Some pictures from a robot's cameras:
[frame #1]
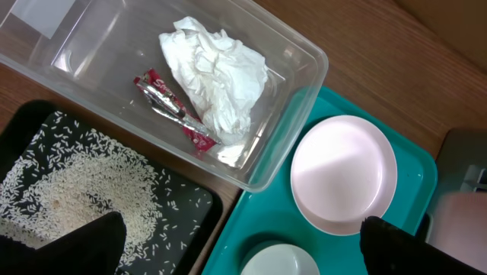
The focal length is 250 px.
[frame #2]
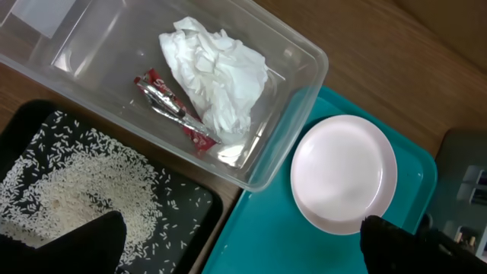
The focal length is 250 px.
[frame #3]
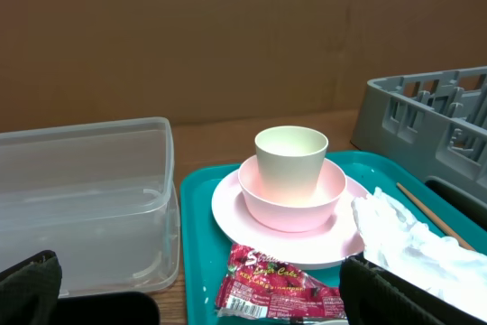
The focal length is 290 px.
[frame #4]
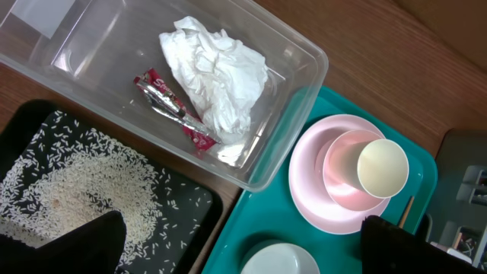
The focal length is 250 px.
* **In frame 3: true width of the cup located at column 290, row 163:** 6.8 cm.
